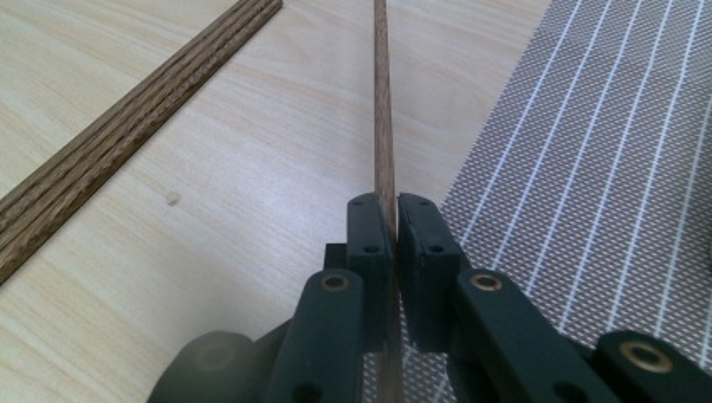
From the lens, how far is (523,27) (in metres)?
0.176

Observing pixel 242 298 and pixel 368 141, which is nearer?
pixel 242 298

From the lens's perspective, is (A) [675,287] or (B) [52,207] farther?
(B) [52,207]

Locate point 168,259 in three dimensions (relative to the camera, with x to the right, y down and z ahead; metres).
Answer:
(-0.068, 0.021, 0.133)

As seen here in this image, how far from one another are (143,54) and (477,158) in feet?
0.553

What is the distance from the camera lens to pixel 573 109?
0.152 metres

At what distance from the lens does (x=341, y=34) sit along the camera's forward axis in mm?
180

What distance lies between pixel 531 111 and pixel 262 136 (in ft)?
0.373

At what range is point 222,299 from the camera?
0.410 ft

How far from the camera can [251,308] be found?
0.123m

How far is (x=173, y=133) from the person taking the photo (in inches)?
6.22

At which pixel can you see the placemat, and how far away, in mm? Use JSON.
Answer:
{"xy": [607, 168], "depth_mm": 139}

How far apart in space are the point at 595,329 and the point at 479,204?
0.176 feet

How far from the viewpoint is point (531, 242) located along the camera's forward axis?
127 mm

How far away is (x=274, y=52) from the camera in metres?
0.177

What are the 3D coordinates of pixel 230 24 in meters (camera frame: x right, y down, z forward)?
(-0.062, -0.089, 0.182)

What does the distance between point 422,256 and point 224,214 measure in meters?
0.091
